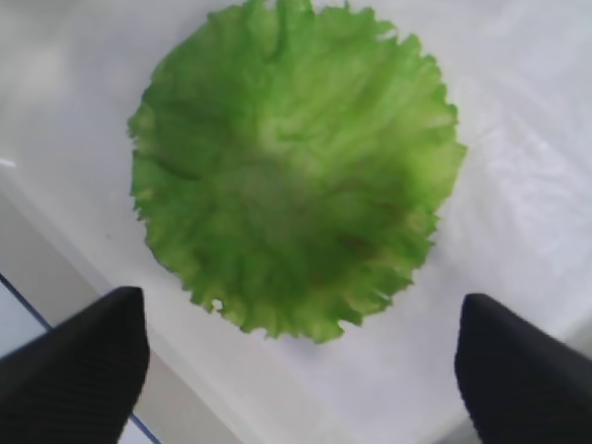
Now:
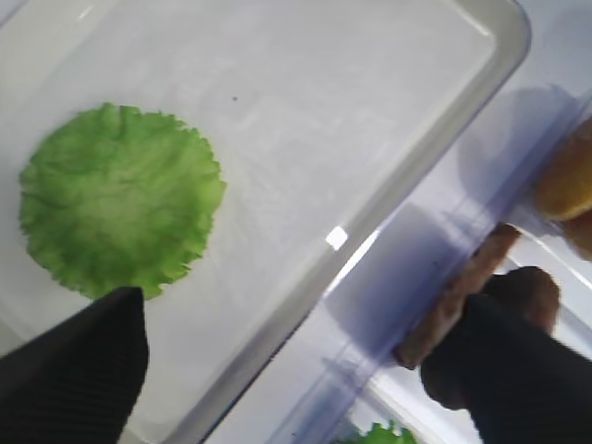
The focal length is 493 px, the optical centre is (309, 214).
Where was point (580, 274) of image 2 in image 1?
out of view
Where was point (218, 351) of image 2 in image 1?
[425, 416]
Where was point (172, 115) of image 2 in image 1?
[369, 11]
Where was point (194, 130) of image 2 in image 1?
[412, 41]
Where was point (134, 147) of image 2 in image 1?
[301, 74]
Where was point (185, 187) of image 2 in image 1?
[389, 152]
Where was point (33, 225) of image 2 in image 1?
[153, 203]
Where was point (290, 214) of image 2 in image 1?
[582, 202]
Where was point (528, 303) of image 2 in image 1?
out of view
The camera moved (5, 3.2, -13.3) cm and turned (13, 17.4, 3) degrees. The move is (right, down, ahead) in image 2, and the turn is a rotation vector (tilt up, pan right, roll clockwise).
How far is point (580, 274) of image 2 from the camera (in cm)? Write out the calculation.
Same point in image 1: out of view, so can't triangulate
Depth ≈ 33.3 cm
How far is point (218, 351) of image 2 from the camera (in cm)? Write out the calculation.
Same point in image 1: (425, 416)
Lens distortion: small
Without the rotation = (425, 416) rotated by (-13, -17.4, -3) degrees = (292, 551)
Shift in y = 551 - 351 = 200 px
Pixels from centre = 551 - 214 = 337 px
Depth = (focal length · move down - pixels from centre · move ahead) / shift = (493 · 3.2 - 337 · (-13.3)) / 200 = (1577.6 - (-4482.1)) / 200 = 6059.7 / 200 = 30.3 cm
